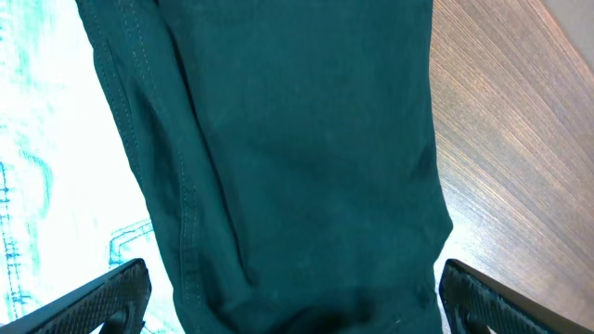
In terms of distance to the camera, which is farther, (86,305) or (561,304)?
(561,304)

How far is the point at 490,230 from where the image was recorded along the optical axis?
1.310 ft

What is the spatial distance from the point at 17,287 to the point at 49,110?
0.124 meters

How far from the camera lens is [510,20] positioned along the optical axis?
37.5 centimetres

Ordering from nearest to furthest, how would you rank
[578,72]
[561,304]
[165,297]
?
[165,297] → [578,72] → [561,304]

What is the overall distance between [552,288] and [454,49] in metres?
0.405

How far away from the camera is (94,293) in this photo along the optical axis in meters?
0.071

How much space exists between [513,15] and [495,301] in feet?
1.453

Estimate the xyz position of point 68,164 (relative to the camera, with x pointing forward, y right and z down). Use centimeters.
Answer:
(20.4, -15.7, -0.2)

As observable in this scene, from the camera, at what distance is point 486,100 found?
1.230ft

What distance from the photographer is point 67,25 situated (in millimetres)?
196

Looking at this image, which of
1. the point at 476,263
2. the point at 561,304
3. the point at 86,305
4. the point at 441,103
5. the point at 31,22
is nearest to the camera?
the point at 86,305

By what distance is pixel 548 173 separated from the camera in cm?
43.3

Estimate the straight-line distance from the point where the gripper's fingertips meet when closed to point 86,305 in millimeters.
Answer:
54

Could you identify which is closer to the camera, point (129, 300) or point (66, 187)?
point (129, 300)

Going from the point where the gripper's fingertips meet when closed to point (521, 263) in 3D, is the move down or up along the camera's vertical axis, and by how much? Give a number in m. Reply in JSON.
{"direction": "down", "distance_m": 0.105}

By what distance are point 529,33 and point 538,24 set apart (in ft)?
0.069

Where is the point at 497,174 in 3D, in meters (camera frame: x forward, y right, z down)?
(0.394, 0.263, 0.009)

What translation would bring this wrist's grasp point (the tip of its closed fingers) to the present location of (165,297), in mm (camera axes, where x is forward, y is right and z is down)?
(159, -111, 77)

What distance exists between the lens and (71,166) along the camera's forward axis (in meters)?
0.205

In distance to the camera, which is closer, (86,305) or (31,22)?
(86,305)

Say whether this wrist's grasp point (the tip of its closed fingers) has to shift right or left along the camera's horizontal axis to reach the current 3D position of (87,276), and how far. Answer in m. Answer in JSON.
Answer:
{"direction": "left", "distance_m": 0.156}

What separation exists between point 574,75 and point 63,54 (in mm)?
604

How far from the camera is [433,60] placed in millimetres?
339

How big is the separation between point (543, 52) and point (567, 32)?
0.051 metres

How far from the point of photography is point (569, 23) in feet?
1.311

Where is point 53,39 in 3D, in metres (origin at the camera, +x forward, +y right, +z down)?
(0.194, -0.159, -0.084)
